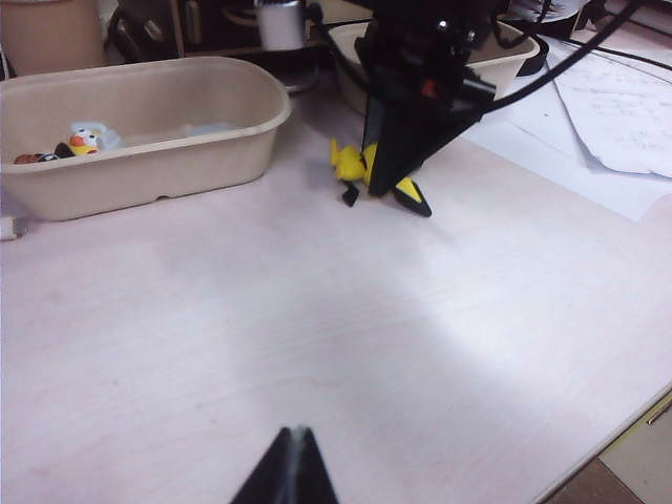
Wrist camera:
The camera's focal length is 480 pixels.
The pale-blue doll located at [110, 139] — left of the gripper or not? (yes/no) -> Yes.
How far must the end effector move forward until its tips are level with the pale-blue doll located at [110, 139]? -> 0.226 m.
